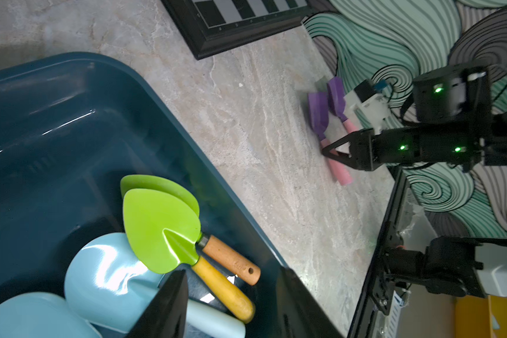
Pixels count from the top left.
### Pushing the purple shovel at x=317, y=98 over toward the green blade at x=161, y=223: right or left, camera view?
left

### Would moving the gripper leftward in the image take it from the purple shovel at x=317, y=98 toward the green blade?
yes

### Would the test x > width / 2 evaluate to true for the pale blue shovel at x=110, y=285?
no

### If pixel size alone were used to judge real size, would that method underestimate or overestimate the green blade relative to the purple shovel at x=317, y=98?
overestimate

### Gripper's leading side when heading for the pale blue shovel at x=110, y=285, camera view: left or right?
left

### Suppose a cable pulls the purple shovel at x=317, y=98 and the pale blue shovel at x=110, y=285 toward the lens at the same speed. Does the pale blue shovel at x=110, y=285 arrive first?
yes

